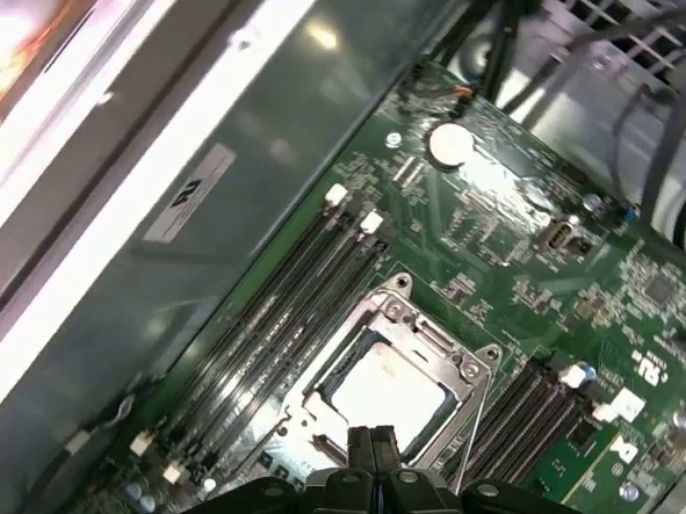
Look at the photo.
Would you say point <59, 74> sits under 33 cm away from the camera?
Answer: Yes
